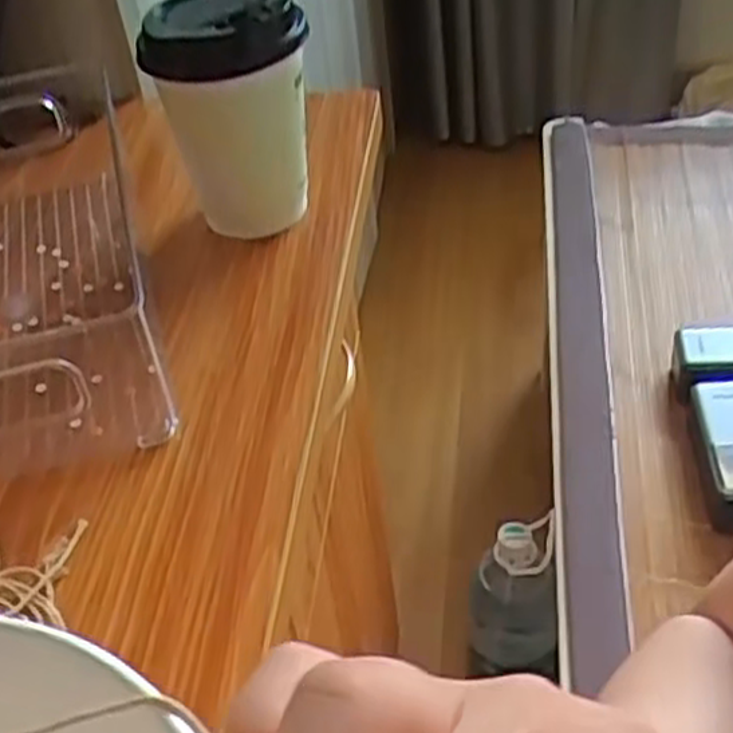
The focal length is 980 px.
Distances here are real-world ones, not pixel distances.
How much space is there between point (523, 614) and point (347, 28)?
3.602 feet

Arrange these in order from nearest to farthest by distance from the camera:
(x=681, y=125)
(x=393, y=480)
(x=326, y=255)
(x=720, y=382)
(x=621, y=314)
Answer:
(x=326, y=255)
(x=720, y=382)
(x=621, y=314)
(x=681, y=125)
(x=393, y=480)

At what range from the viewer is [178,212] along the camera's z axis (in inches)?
24.09

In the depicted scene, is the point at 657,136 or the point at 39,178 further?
the point at 657,136

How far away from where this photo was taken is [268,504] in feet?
1.432

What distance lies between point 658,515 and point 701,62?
1.225 metres

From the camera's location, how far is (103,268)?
21.32 inches

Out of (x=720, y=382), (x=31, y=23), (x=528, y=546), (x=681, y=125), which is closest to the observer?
(x=31, y=23)

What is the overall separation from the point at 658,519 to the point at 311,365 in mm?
480

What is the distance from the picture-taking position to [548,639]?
99.6 centimetres

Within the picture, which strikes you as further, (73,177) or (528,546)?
(528,546)

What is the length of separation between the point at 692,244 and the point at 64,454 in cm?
81.3

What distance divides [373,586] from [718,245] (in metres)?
0.565

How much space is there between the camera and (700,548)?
779mm

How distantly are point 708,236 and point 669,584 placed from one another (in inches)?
18.14

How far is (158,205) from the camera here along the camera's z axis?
2.060 feet

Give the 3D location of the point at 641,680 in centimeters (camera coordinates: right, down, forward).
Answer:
(10.1, 11.5, 36.3)

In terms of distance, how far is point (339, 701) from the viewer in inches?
6.20

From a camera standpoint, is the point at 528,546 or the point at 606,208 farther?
the point at 606,208

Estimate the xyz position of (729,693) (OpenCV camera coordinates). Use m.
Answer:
(0.129, 0.116, 0.350)

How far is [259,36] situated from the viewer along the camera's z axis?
0.491 metres

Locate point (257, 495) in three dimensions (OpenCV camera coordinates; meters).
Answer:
(-0.048, 0.057, 0.435)

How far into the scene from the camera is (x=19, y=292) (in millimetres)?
534
